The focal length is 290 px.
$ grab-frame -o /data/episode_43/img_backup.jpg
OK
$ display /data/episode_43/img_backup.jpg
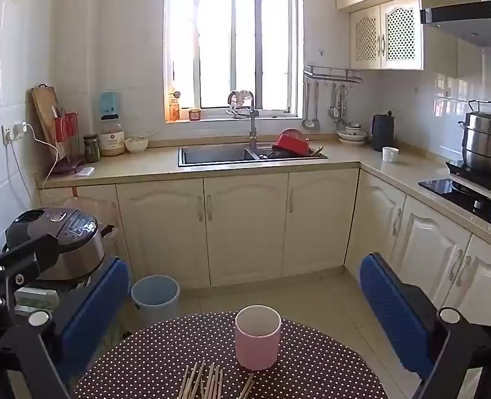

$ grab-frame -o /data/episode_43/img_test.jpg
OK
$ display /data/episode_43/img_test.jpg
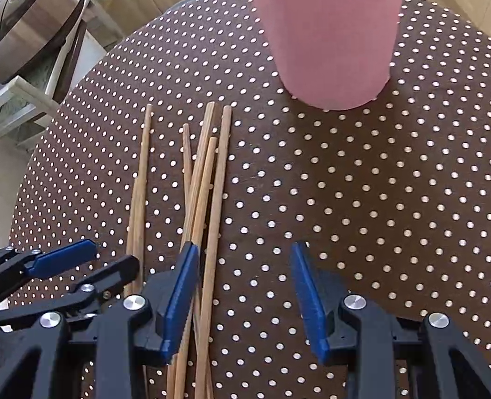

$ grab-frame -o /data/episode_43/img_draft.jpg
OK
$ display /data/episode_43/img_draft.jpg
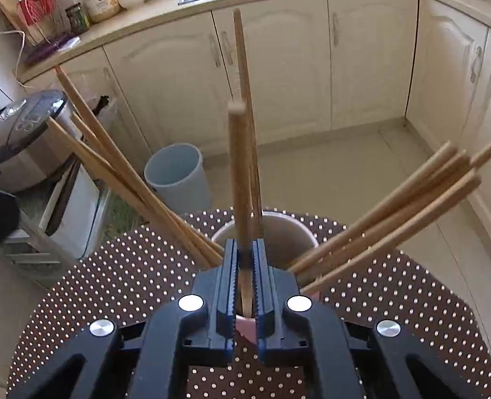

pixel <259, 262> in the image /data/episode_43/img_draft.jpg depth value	11 centimeters
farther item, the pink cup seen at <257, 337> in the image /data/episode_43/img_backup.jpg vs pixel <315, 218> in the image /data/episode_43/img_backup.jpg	pixel <315, 218> in the image /data/episode_43/img_backup.jpg
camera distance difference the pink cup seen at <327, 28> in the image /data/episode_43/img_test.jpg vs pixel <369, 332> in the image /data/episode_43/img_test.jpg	4 centimeters
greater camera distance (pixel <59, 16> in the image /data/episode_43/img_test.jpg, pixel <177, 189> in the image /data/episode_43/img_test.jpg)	pixel <59, 16> in the image /data/episode_43/img_test.jpg
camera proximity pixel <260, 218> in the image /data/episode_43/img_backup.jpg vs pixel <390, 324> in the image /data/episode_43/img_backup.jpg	pixel <390, 324> in the image /data/episode_43/img_backup.jpg
